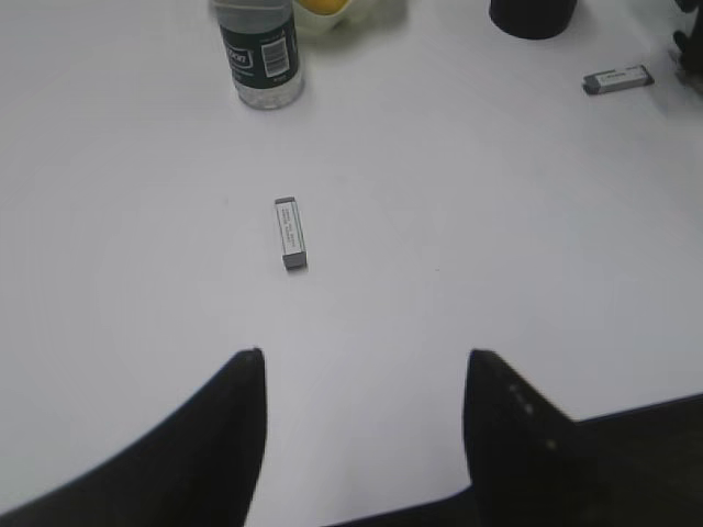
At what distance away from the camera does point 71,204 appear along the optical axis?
39.4 centimetres

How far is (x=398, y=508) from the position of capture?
11.23 inches

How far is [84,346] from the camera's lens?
1.098 ft

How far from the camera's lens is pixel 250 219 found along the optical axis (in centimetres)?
38.8

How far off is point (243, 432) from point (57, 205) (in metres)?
0.36

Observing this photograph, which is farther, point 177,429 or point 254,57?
point 254,57

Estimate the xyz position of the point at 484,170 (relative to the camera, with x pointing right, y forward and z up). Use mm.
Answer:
(99, 413, 58)

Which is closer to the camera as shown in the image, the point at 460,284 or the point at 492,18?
the point at 460,284

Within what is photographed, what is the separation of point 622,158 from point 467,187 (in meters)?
0.12

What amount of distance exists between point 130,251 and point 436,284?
0.21m

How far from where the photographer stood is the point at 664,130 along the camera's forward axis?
43.6 cm

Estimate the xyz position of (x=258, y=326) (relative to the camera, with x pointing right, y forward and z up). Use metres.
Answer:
(-0.062, 0.342, -0.051)

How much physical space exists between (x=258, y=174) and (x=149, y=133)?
10.0cm

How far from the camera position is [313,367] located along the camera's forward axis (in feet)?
1.07

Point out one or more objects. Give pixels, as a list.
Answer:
- water bottle (258,55)

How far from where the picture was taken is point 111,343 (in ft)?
1.10

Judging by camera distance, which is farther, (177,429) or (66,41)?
(66,41)

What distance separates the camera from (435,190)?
0.40 m
